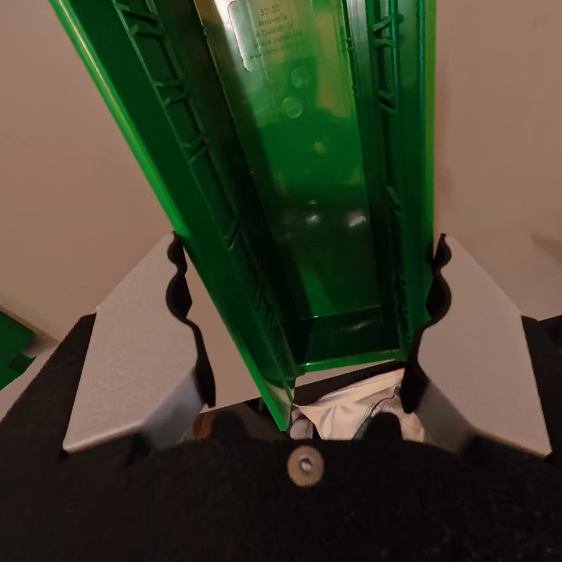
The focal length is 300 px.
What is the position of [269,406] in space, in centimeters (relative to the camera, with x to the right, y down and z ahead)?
(-0.6, 7.7, 19.7)

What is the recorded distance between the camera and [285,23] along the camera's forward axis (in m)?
0.139

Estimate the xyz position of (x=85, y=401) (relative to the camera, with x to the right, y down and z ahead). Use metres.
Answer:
(-0.040, 0.025, 0.070)

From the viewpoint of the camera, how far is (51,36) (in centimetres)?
21.3

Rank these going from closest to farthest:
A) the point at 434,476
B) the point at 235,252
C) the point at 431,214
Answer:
the point at 434,476 → the point at 431,214 → the point at 235,252

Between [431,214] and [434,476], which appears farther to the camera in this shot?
[431,214]

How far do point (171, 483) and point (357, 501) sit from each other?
0.029 metres

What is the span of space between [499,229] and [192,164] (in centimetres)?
30.3

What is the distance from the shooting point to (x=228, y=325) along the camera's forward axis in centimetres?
15.8

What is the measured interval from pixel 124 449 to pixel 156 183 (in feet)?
0.285

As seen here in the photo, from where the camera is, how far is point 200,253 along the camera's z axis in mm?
132

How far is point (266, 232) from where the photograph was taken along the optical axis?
0.199m

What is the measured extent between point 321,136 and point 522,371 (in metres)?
0.148

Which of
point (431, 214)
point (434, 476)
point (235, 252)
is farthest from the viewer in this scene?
point (235, 252)

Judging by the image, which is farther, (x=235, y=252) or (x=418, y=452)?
(x=235, y=252)

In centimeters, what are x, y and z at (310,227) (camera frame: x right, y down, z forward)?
(2.1, -3.7, 20.1)

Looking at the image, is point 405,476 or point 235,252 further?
point 235,252

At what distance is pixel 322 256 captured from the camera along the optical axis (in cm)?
21.4

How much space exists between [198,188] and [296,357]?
15.3cm

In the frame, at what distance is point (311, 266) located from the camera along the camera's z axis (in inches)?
8.64

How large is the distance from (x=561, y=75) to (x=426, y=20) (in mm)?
221

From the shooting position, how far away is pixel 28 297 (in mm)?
369

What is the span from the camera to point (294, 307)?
24.2 cm
